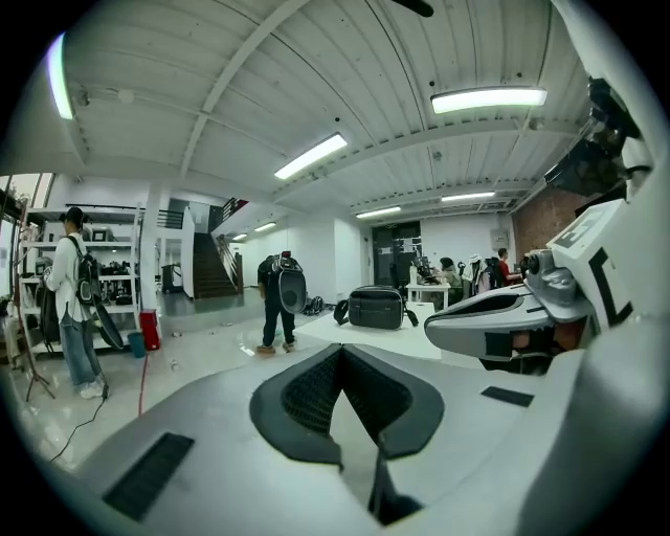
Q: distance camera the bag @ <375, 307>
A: 66 cm
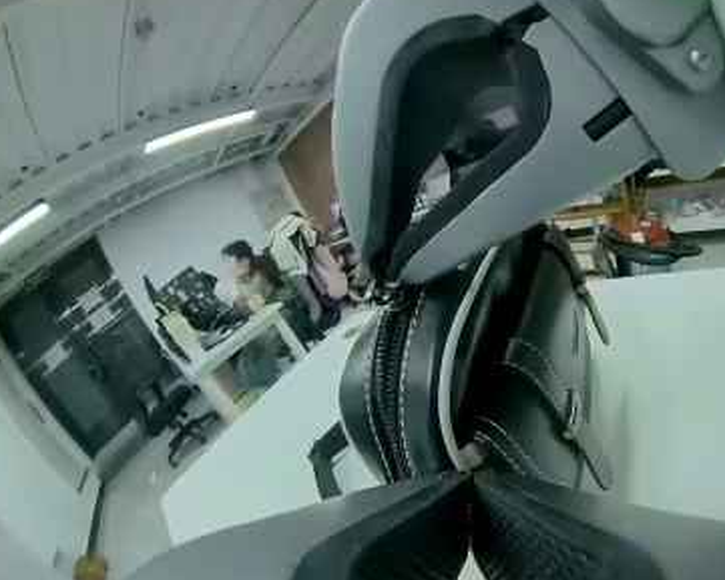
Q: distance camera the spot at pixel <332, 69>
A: 328 cm
